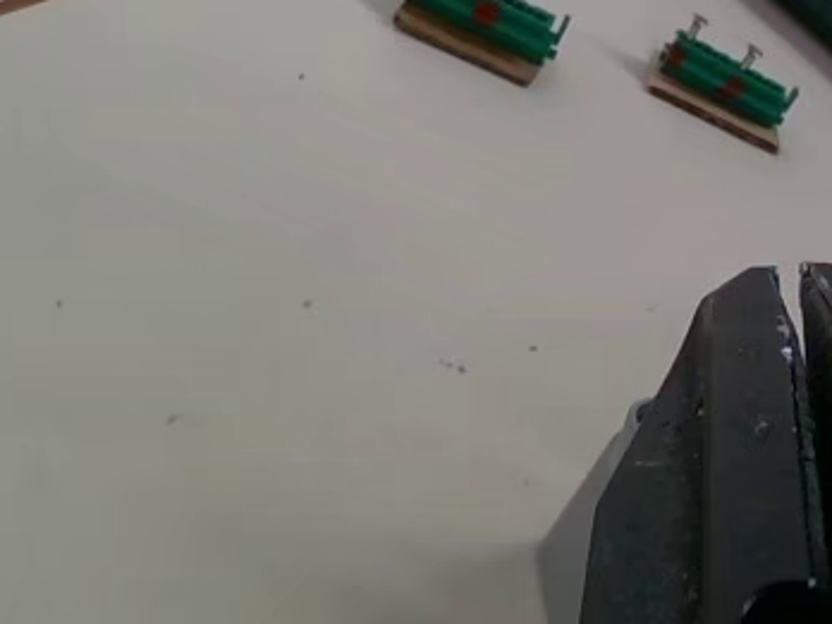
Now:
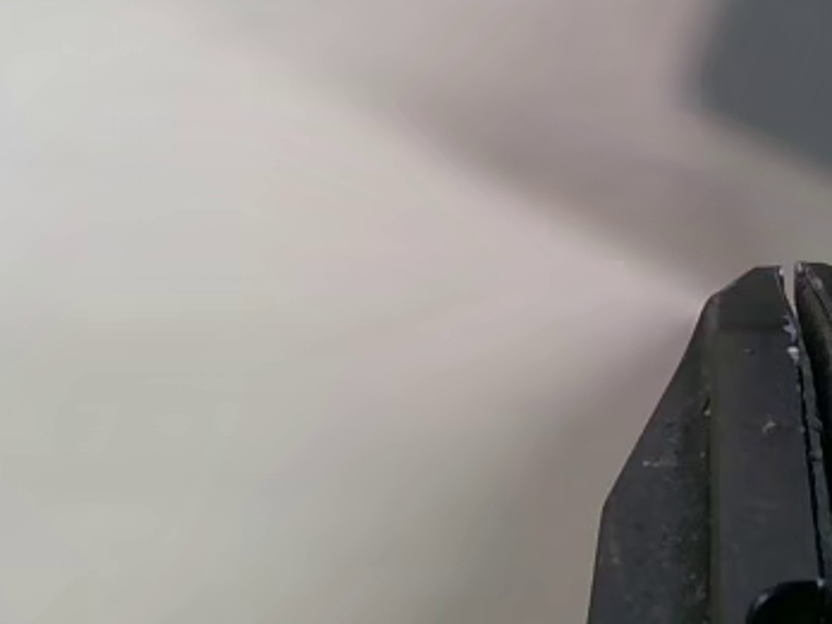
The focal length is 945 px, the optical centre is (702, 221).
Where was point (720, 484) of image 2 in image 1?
on the gripper
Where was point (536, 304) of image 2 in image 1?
out of view
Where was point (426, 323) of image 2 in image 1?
out of view
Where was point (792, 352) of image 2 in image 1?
on the gripper
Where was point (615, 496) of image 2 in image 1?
on the gripper
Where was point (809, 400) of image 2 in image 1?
on the gripper
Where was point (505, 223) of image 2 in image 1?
out of view
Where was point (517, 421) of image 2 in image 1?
out of view
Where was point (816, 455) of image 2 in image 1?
on the gripper
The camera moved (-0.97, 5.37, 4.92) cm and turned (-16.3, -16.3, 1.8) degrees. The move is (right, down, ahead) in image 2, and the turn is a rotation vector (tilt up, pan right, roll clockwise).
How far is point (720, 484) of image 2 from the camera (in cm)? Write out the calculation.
In image 1: it moves with the camera, so can't triangulate
Depth by eye ≈ 6.2 cm
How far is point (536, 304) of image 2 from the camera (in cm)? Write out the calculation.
In image 1: out of view, so can't triangulate
Depth by eye ≈ 10.4 cm
